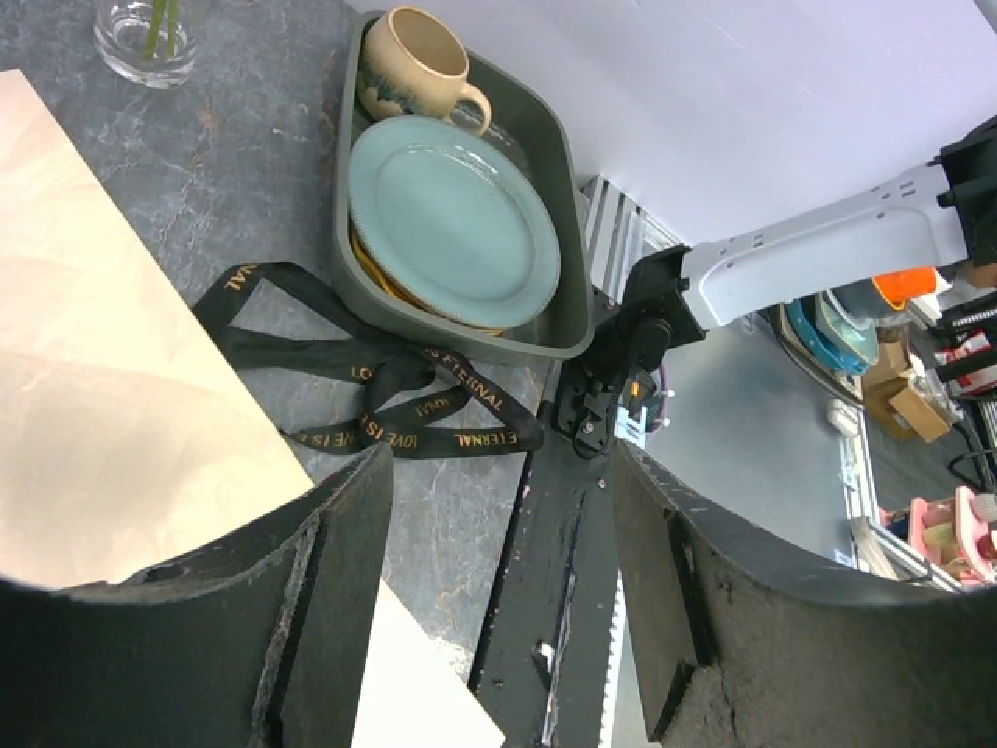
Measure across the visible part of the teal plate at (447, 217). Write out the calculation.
Actual size ≈ 21.7 cm
Opposite edges: (363, 133), (540, 311)
Apparent size = √((540 − 363)² + (311 − 133)²) = 251 px
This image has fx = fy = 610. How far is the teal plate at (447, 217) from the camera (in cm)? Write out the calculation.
Depth = focal length × actual size / apparent size = 610 × 21.7 / 251 = 52.7 cm
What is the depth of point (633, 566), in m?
0.123
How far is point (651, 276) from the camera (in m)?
0.539
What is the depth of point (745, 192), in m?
0.804
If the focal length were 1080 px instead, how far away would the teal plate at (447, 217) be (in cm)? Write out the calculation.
Depth = focal length × actual size / apparent size = 1080 × 21.7 / 251 = 93.4 cm
